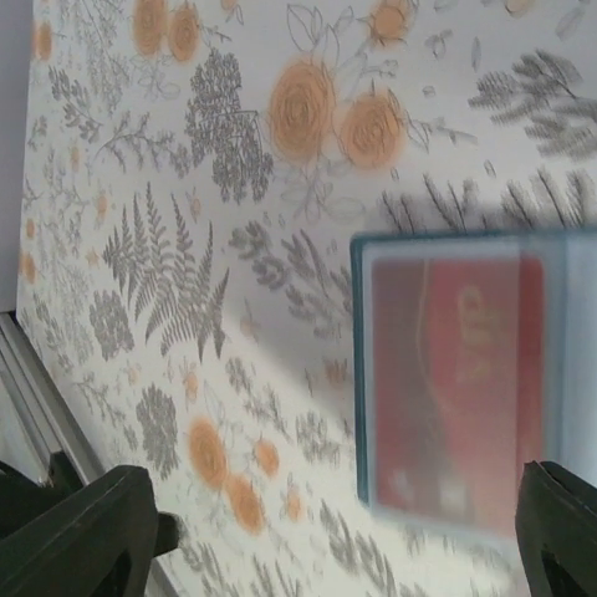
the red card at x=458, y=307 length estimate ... 84 mm
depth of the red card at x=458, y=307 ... 163 mm
